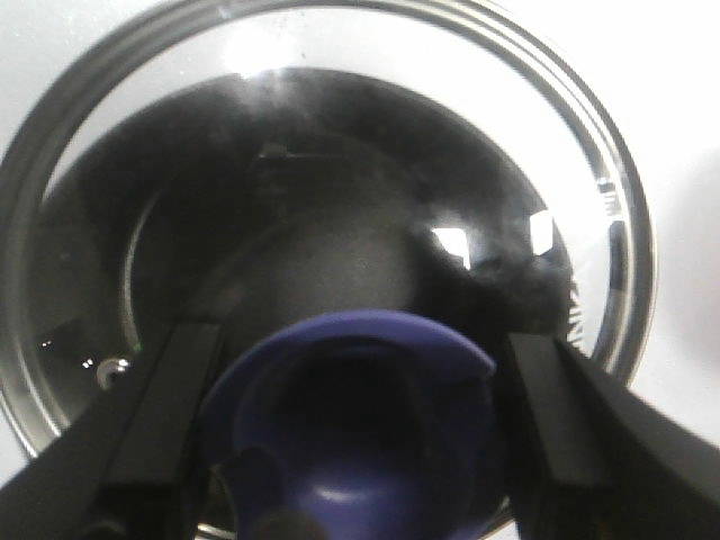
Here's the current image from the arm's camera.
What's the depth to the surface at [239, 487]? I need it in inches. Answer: 3.7 in
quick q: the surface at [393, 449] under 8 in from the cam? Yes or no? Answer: yes
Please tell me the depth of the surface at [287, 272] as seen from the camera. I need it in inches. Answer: 8.9 in
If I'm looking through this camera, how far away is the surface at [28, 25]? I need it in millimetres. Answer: 217 mm
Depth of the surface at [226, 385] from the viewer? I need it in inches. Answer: 3.6 in
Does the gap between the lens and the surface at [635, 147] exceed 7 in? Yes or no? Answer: yes
